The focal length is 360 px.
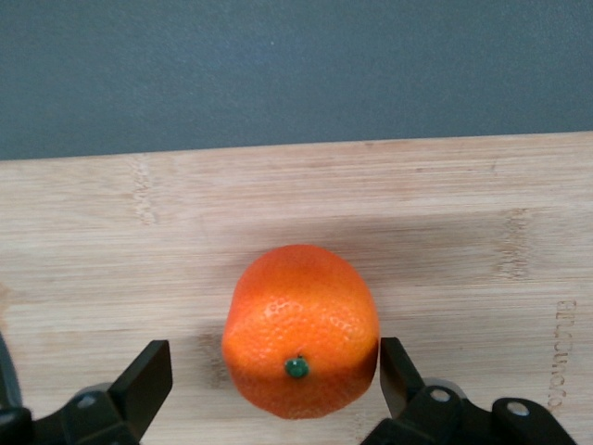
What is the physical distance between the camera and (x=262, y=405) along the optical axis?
0.140m

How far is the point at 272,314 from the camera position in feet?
0.422

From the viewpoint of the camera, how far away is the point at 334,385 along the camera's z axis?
132 millimetres

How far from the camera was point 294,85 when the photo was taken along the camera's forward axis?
17.5 centimetres

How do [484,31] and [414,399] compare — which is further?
[484,31]

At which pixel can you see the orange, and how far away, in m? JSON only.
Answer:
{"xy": [300, 329], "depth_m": 0.127}

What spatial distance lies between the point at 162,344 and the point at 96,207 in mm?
82

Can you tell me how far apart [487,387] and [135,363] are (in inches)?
7.10

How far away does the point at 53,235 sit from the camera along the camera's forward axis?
18.3 centimetres

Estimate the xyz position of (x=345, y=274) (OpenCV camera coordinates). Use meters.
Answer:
(0.018, 0.019, 0.143)

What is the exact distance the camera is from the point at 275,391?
0.433 ft

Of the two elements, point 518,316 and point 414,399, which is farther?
point 518,316

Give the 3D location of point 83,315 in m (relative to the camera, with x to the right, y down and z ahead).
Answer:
(-0.116, 0.048, 0.193)

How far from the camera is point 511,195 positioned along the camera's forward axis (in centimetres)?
17.3

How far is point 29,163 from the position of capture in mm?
177

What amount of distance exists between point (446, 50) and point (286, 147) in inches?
3.54

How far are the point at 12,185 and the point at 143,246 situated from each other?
0.071 m

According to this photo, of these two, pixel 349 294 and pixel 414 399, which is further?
pixel 349 294
